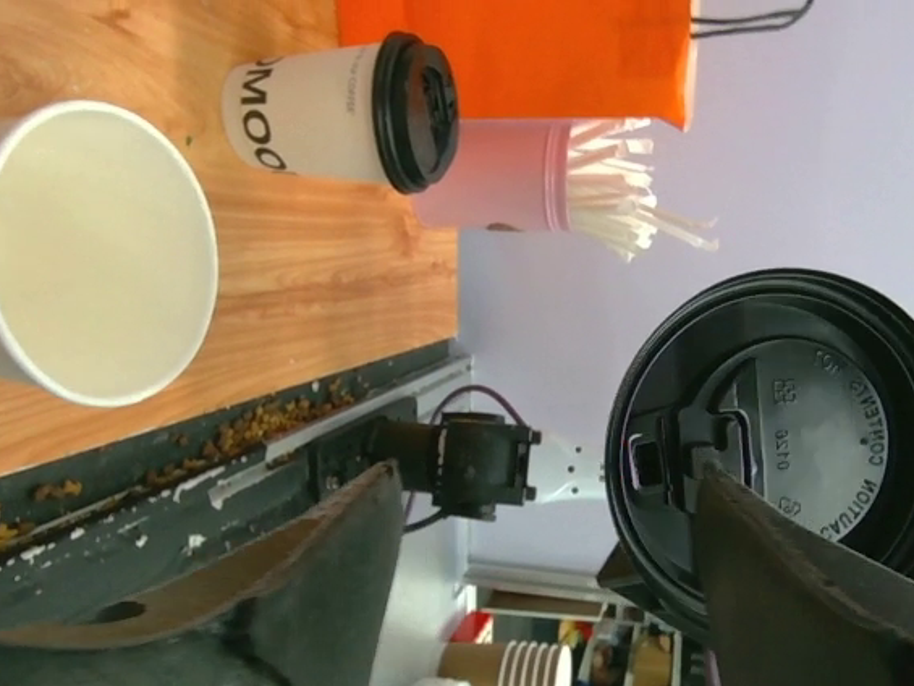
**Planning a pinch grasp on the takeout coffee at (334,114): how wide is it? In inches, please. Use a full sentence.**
The breadth of the takeout coffee at (334,114) is about 2.8 in.

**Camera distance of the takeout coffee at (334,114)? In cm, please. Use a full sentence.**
The takeout coffee at (334,114) has a depth from the camera of 38.6 cm.

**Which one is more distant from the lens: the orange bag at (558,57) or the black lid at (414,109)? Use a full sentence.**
Of the orange bag at (558,57) and the black lid at (414,109), the camera is farther from the orange bag.

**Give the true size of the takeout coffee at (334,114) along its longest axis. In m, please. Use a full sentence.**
The physical length of the takeout coffee at (334,114) comes to roughly 0.136 m.

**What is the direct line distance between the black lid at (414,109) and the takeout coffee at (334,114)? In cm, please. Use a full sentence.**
The distance of the black lid at (414,109) from the takeout coffee at (334,114) is about 4.4 cm.

